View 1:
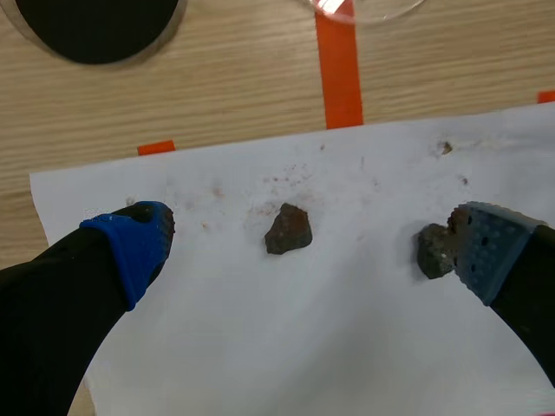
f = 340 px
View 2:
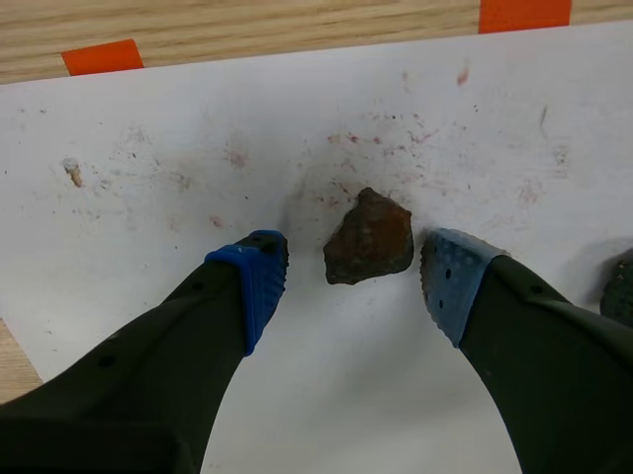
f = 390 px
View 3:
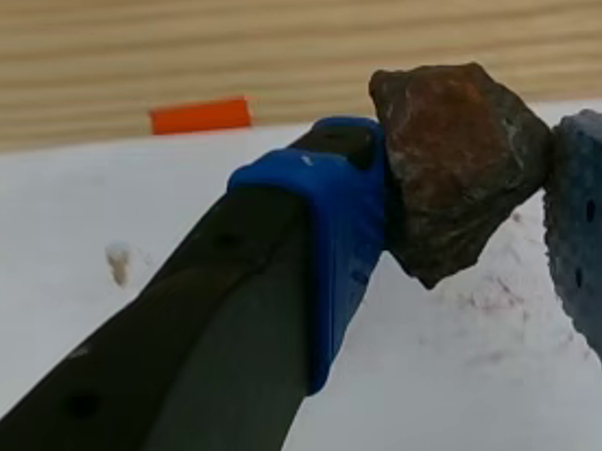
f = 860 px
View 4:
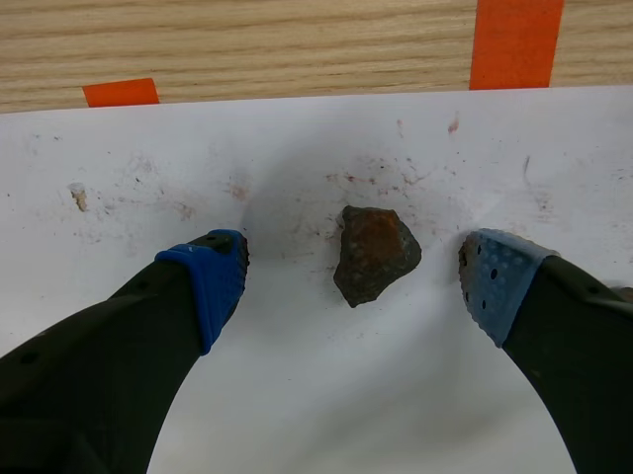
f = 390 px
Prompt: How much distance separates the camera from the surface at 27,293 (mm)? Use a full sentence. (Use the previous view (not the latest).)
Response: The depth at the surface at 27,293 is 186 mm.

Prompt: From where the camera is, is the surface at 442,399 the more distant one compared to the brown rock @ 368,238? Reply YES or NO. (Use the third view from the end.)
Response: YES

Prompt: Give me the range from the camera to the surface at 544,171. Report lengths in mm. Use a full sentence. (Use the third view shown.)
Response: In camera coordinates, the surface at 544,171 has a depth of 130 mm.

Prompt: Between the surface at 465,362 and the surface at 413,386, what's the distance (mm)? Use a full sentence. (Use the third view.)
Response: The direct distance between the surface at 465,362 and the surface at 413,386 works out to 12 mm.

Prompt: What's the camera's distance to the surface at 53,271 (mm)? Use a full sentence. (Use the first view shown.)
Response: The surface at 53,271 appears at a camera distance of 66 mm.

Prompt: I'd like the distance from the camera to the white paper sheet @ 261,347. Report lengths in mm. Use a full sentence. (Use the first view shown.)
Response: By my estimate, the white paper sheet @ 261,347 is 210 mm from the camera.

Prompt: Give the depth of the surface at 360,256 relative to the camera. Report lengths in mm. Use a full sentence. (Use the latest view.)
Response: The distance from the camera to the surface at 360,256 is 108 mm.

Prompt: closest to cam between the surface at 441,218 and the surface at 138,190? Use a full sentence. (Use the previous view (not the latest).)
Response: Of the surface at 441,218 and the surface at 138,190, the one in front from the camera's view is the surface at 441,218.

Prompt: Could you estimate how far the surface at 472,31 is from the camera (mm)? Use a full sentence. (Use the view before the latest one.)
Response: Relative to the camera, the surface at 472,31 sits at a depth of 165 mm.

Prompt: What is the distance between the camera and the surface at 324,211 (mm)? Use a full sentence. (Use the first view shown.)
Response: Relative to the camera, the surface at 324,211 sits at a depth of 194 mm.

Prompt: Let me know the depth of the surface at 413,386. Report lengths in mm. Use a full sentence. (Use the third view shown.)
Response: The camera is separated from the surface at 413,386 by 180 mm.

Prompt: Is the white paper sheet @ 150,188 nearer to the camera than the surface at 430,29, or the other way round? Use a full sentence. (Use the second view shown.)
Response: The nearer to the camera, of the surface at 430,29 and the white paper sheet @ 150,188, is the surface at 430,29.

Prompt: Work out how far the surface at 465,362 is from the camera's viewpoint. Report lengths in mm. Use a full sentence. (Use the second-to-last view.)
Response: In camera coordinates, the surface at 465,362 has a depth of 177 mm.

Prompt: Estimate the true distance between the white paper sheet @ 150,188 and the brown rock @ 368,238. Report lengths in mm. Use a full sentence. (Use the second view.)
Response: The white paper sheet @ 150,188 and the brown rock @ 368,238 are 66 mm apart.

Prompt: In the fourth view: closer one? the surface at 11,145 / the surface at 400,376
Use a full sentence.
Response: When the surface at 11,145 and the surface at 400,376 are compared by distance to the camera, the closer is the surface at 11,145.

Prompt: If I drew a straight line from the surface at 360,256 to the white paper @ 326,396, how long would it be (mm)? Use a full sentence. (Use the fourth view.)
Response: The white paper @ 326,396 lies at a distance from the surface at 360,256 of about 65 mm.

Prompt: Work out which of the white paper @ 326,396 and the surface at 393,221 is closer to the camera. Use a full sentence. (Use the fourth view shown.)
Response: The nearer to the camera, of the white paper @ 326,396 and the surface at 393,221, is the surface at 393,221.

